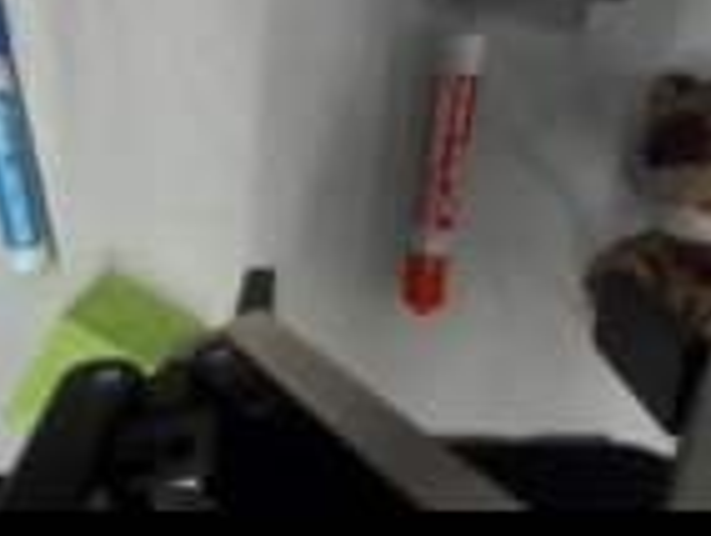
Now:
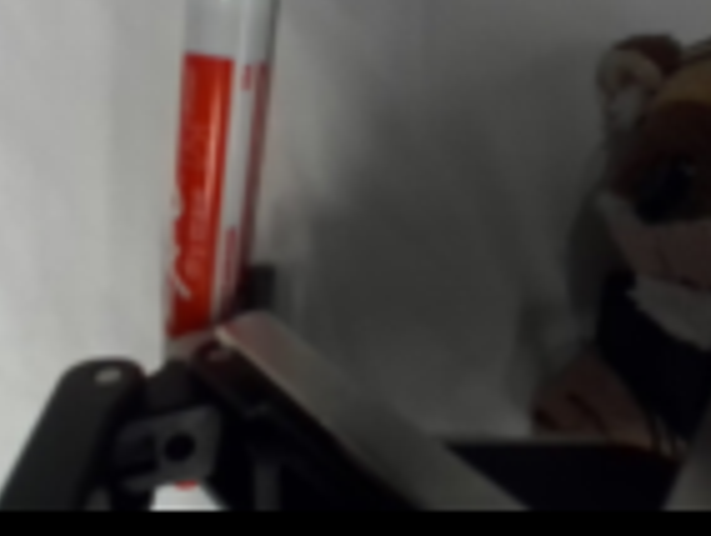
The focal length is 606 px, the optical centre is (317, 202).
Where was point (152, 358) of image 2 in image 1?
[392, 233]
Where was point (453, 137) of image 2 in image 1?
[572, 122]
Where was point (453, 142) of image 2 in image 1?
[572, 125]
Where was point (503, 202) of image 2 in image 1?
[595, 159]
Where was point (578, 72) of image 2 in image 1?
[643, 92]
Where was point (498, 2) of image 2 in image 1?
[605, 53]
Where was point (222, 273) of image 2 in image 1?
[452, 185]
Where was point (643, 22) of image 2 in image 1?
[681, 68]
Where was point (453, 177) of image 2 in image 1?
[569, 144]
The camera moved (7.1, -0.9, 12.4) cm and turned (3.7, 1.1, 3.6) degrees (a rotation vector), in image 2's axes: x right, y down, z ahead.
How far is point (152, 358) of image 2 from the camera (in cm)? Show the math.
Same point in image 1: (392, 233)
Lens distortion: small
Without the rotation = (392, 233) rotated by (-3.7, -1.1, -3.6) degrees = (384, 268)
Disparity in x = 384 - 152 = 232 px
Pixels from centre = 384 - 317 = 67 px
Depth = (focal length * move right - pixels from centre * move ahead) / disparity = (606 * 7.1 - 67 * 12.4) / 232 = (4302.6 - 830.8) / 232 = 3471.8 / 232 = 15.0 cm
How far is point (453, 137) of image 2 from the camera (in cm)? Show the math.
Same point in image 1: (572, 122)
Lens distortion: small
Without the rotation = (572, 122) rotated by (-3.7, -1.1, -3.6) degrees = (552, 147)
Disparity in x = 552 - 453 = 99 px
Pixels from centre = 552 - 317 = 235 px
Depth = (focal length * move right - pixels from centre * move ahead) / disparity = (606 * 7.1 - 235 * 12.4) / 99 = (4302.6 - 2914) / 99 = 1388.6 / 99 = 14.0 cm
